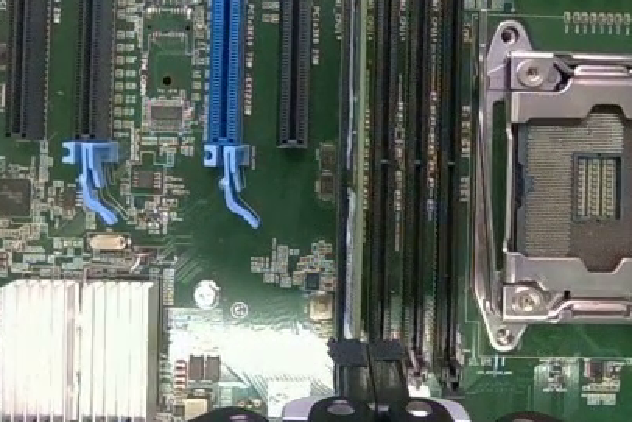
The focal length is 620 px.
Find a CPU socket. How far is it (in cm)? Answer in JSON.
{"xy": [603, 218], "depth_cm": 19.3}
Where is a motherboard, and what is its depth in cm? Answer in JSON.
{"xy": [256, 58], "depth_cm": 19.5}
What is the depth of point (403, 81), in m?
0.19
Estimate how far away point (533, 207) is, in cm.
19.3
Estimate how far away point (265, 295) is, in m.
0.19
